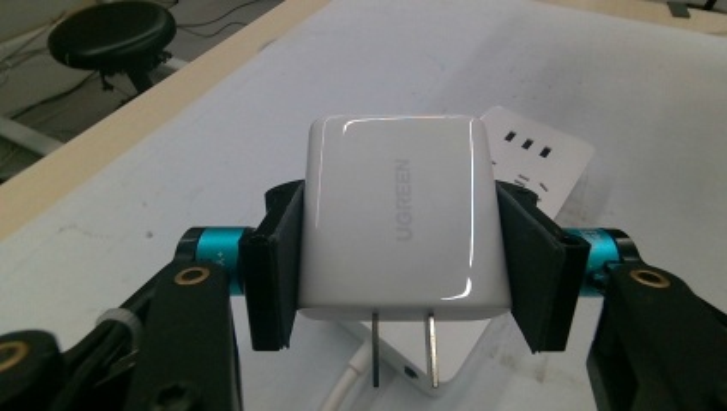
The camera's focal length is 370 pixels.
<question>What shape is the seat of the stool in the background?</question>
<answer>The seat of the stool is round.</answer>
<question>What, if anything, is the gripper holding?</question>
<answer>The gripper is holding a white UGREEN plug-in charger with two metal prongs.</answer>
<question>how far the surface at (x=525, y=33) from the white charger at pixel (x=398, y=216)
(Unit: mm) Tell me briefly.</question>
<answer>The distance is about 464mm.</answer>
<question>From the camera, how far is the white charger at pixel (x=398, y=216)? (Unit: mm) Tell me briefly.</question>
<answer>It's 76mm away.</answer>
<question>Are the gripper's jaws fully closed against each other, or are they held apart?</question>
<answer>Held apart, partly open</answer>
